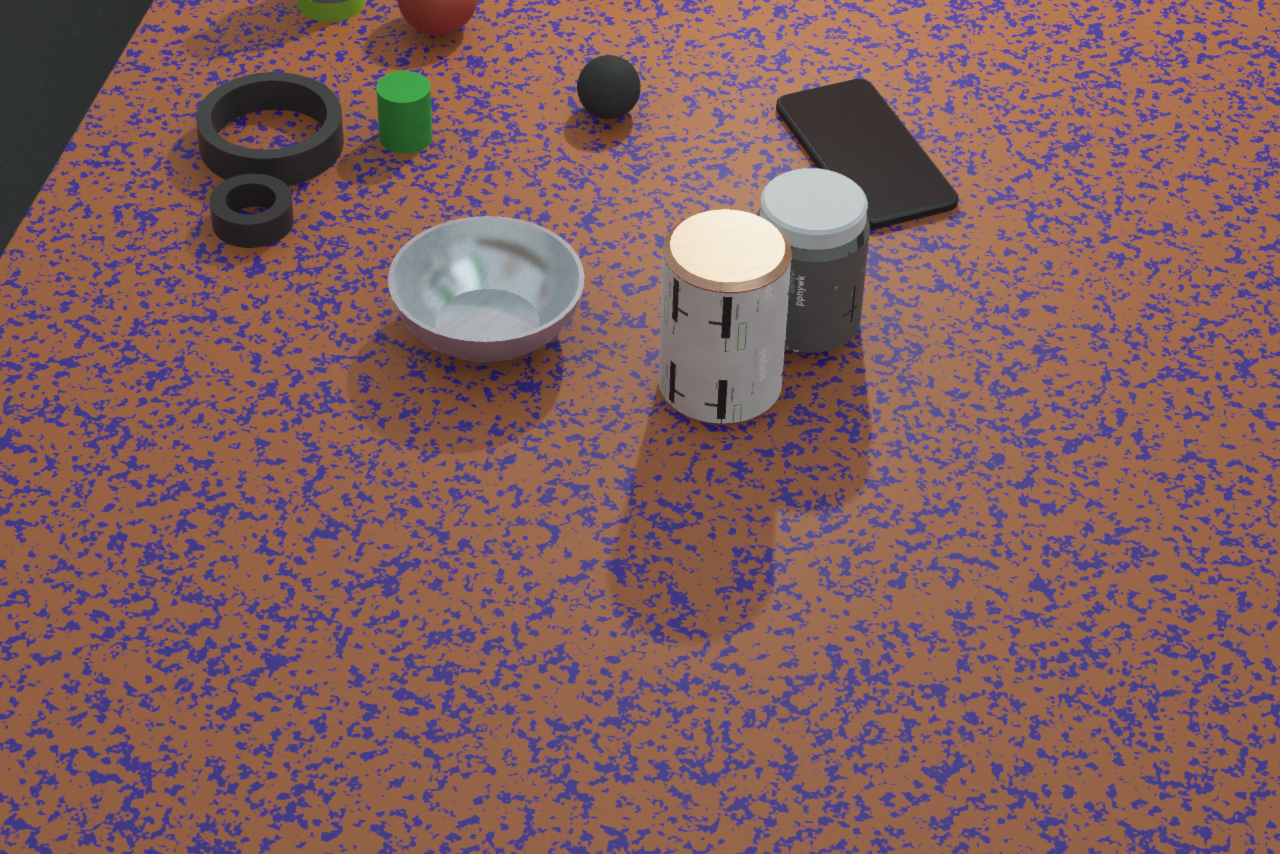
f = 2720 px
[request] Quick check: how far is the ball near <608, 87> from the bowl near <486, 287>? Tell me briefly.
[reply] approx 0.19 metres
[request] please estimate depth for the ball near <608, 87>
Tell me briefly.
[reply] The depth is 1.80 metres.
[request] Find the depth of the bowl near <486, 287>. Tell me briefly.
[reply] I'd say 1.69 metres.
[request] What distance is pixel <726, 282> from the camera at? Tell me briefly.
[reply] It's about 1.54 metres away.
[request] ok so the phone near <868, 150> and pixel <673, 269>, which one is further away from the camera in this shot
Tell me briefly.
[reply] The phone near <868, 150>, I'd say.
